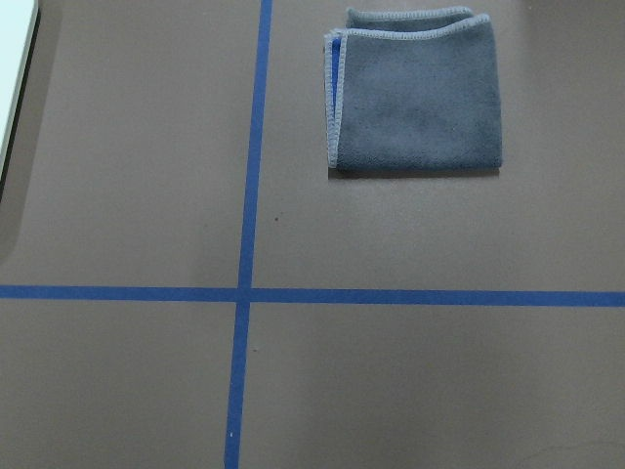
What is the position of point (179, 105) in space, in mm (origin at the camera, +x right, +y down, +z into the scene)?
(-110, -105, 369)

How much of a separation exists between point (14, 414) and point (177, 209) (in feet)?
0.60

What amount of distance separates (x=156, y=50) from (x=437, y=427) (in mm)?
366

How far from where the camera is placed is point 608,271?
0.30 metres

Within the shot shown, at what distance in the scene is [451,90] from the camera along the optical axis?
13.25 inches

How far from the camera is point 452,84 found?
338mm

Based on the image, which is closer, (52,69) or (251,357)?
(251,357)

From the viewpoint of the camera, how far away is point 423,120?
0.33 metres

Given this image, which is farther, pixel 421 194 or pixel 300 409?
pixel 421 194

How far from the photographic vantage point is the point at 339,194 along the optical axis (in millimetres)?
336

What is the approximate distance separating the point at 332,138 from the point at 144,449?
0.25 meters

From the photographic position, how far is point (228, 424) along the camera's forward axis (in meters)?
0.30

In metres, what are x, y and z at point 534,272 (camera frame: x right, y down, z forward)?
(0.151, 0.027, 0.308)

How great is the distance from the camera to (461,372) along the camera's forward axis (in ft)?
0.97

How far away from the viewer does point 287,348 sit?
31.1cm

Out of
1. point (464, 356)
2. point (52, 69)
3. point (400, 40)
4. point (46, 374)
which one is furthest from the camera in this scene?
point (52, 69)

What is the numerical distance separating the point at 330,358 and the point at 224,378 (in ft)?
0.24

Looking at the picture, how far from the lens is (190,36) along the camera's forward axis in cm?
38.6

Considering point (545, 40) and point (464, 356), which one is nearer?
point (464, 356)

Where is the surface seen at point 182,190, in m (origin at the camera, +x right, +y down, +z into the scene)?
(-0.102, -0.033, 0.349)

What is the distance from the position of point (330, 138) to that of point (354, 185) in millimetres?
41

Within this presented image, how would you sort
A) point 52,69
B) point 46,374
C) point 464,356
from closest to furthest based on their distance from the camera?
point 464,356 < point 46,374 < point 52,69

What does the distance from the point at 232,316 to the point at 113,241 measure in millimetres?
111
